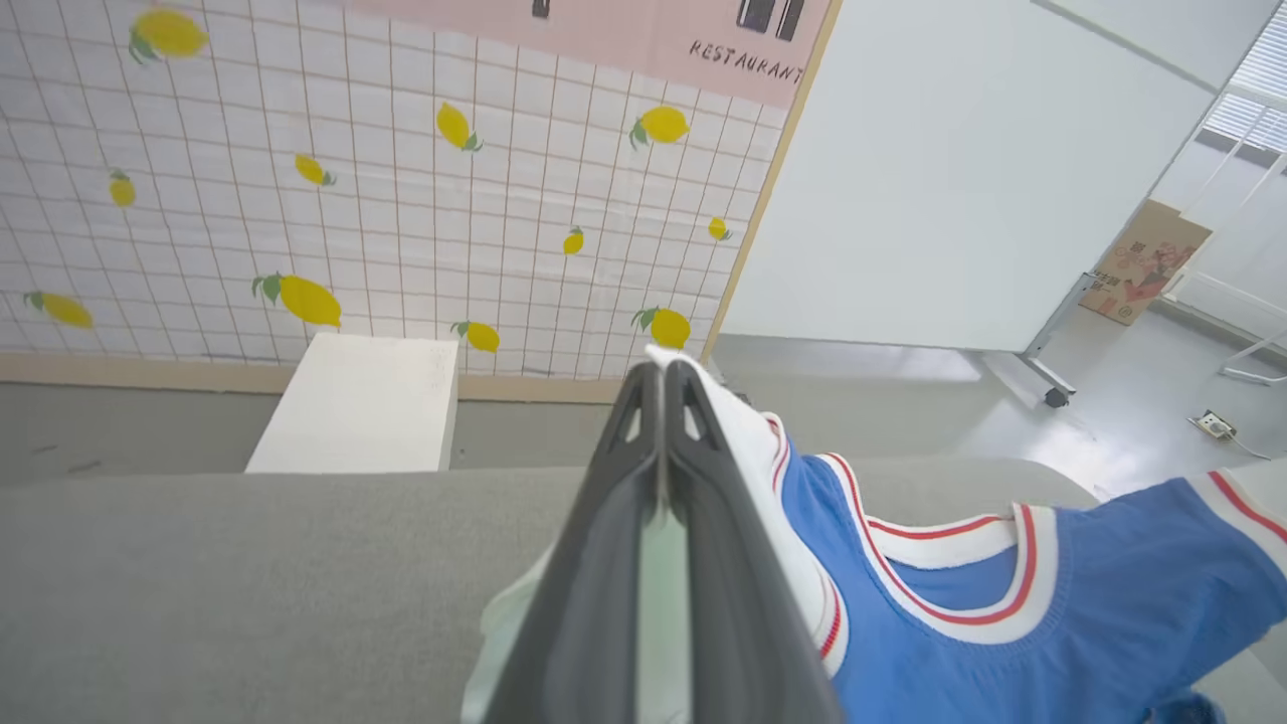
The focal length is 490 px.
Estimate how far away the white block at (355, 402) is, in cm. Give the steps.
Physical size ~ 23.6 cm
Edges: (279, 402), (455, 402)
Size in pixels = 455 - 279 = 176 px
Depth = focal length * physical size / size in pixels = 490 * 23.6 / 176 = 65.7 cm
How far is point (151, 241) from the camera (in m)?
0.642
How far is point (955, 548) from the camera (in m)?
0.265
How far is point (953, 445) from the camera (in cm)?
116.1
